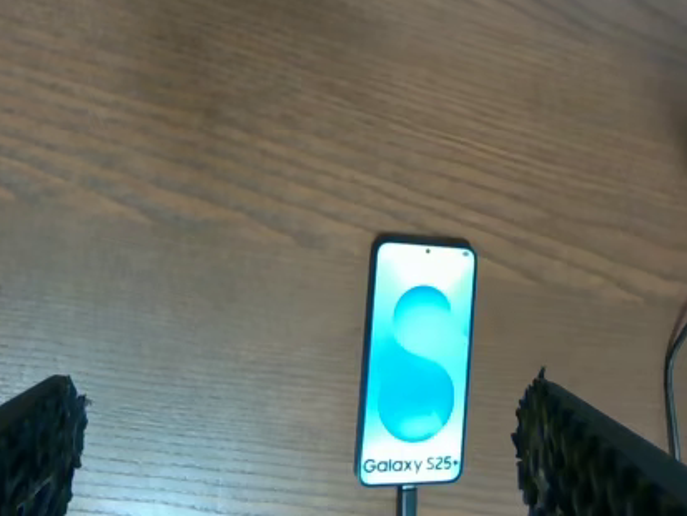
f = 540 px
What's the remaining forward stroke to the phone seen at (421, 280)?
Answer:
Roughly 23.0 cm.
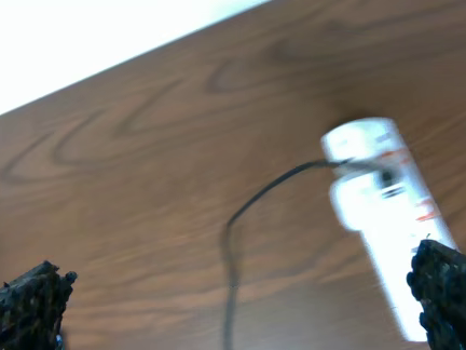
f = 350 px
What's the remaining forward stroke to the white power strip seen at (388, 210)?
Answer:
Roughly 18.5 cm.
